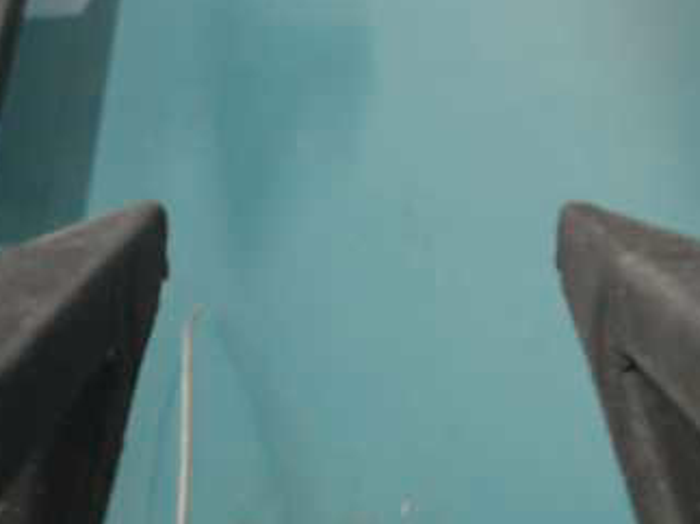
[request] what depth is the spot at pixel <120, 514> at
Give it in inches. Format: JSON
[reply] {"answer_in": 14.4}
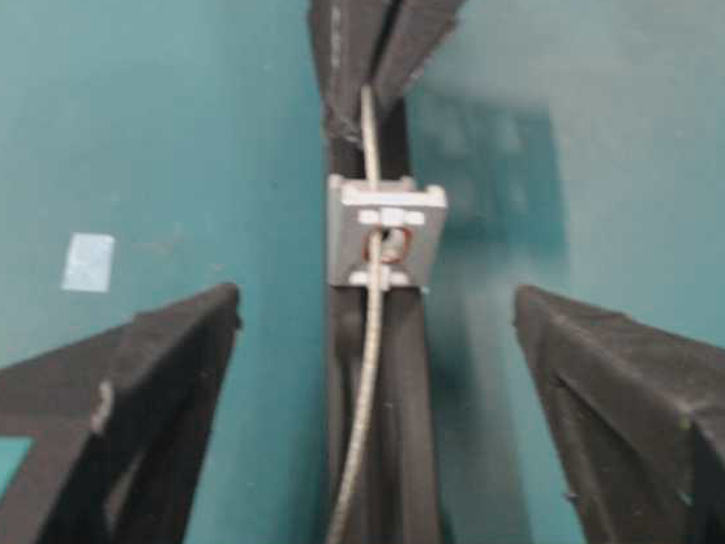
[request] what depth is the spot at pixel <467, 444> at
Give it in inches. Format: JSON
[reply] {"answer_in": 7.8}
